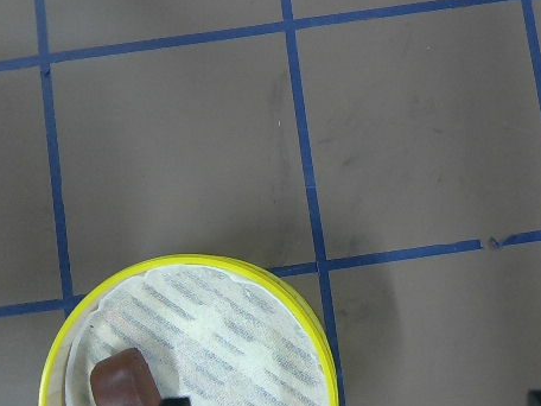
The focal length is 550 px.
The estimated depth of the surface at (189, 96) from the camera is 544 millimeters.
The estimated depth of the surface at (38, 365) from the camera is 541 millimeters.
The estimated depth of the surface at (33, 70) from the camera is 558 millimeters.
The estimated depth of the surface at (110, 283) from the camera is 421 millimeters.
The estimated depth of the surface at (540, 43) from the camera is 518 millimeters.
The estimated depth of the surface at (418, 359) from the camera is 511 millimeters.
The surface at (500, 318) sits 506 millimeters from the camera.
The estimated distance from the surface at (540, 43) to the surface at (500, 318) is 272 millimeters.
